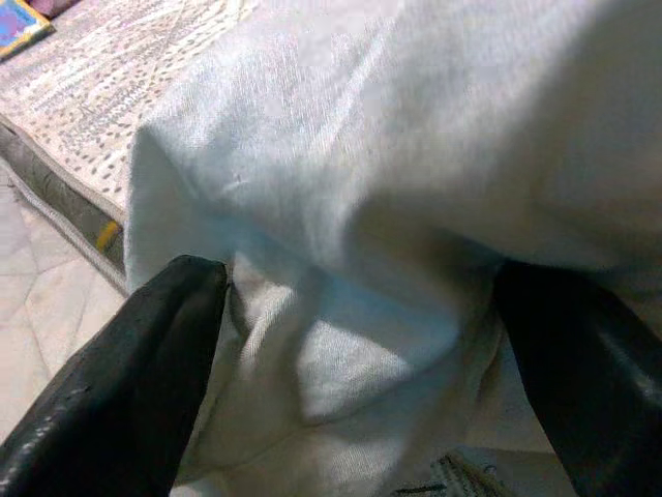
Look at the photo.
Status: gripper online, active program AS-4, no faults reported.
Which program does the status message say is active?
AS-4
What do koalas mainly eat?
Koalas mainly eat eucalyptus leaves.
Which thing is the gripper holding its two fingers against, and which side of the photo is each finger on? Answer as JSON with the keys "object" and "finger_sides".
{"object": "cloth", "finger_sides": ["left", "right"]}
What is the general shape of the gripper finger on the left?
Long, with a rounded tip
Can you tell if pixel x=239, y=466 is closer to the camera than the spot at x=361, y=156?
no
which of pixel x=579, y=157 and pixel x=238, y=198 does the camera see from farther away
pixel x=238, y=198
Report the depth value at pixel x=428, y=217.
2.5 inches
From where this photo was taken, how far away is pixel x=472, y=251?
3.0 inches
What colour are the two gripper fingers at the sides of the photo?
Black
